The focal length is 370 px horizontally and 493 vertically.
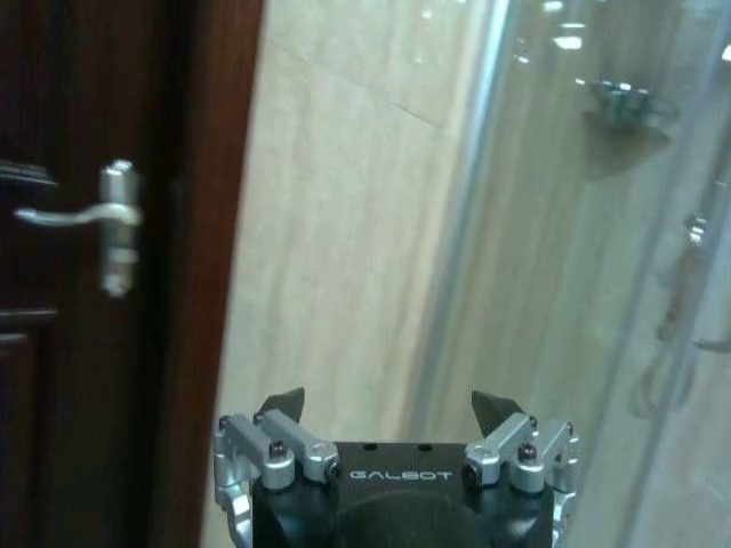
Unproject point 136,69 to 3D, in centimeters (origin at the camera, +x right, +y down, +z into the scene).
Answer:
(-35.0, -23.2, 55.4)

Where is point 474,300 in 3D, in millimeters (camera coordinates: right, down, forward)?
(232, 41, 835)

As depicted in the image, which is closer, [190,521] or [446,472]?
[446,472]

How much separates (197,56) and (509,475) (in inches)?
23.27

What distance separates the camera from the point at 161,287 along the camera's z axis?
636mm

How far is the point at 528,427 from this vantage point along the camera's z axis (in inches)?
5.86

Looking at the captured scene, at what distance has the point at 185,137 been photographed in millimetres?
576

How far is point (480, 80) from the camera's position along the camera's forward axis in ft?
2.911

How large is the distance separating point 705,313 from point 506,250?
34.77 inches

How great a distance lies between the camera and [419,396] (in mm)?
987

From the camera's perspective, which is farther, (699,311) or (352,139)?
(699,311)

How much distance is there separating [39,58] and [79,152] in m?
0.093

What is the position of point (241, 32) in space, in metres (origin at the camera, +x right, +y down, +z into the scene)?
(-0.183, -0.259, 0.526)

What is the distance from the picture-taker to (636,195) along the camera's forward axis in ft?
4.292

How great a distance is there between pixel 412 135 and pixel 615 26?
404 mm

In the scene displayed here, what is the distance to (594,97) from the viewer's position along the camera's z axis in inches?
29.34

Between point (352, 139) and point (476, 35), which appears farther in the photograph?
point (476, 35)

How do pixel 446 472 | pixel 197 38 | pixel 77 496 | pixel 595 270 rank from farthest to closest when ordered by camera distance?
pixel 595 270 → pixel 77 496 → pixel 197 38 → pixel 446 472

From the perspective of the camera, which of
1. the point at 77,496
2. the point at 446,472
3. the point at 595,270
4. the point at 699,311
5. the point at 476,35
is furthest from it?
the point at 595,270

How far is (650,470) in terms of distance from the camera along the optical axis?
1267 millimetres

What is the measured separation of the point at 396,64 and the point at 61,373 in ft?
2.314

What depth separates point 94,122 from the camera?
21.17 inches

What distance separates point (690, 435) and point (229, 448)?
5.071ft
